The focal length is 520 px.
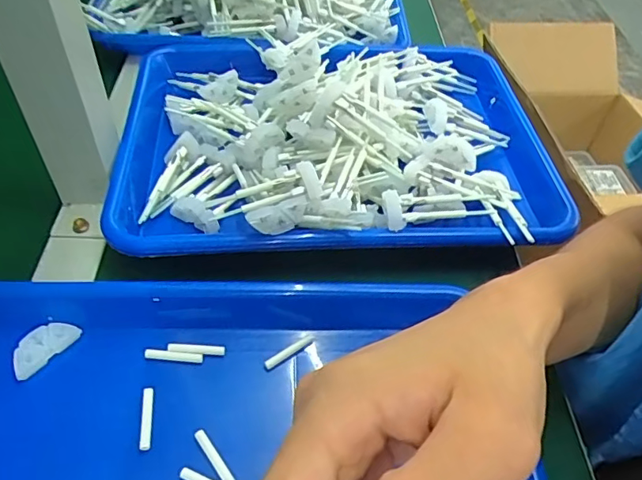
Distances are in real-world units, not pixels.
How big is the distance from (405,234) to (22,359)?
0.243m

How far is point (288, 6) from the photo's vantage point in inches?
19.26

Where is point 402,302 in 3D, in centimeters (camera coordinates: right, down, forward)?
(5.1, 3.9, 32.6)

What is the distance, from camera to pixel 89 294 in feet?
1.010

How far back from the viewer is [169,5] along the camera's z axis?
52.0cm

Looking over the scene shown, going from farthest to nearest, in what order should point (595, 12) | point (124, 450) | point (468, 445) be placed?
point (595, 12) > point (124, 450) > point (468, 445)

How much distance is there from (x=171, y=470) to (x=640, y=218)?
0.320m

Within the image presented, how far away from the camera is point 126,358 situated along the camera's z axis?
1.013 ft

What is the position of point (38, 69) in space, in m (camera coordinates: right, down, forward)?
(-0.165, -0.100, 0.305)

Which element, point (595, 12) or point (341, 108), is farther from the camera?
point (595, 12)

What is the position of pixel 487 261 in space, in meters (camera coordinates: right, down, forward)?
(0.117, 0.015, 0.365)

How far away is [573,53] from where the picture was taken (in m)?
1.274

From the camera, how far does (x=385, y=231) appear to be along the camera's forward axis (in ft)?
1.135

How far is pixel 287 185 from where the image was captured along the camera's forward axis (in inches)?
13.67

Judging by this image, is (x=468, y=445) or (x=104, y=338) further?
(x=104, y=338)

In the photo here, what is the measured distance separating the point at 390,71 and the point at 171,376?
0.305 meters

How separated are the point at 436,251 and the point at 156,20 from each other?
14.79 inches

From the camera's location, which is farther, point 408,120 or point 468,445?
point 408,120

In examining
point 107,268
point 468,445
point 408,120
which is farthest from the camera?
point 408,120

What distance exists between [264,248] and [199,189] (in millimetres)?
82

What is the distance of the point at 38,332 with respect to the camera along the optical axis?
1.003 feet

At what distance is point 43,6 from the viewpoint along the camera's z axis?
27.5 centimetres
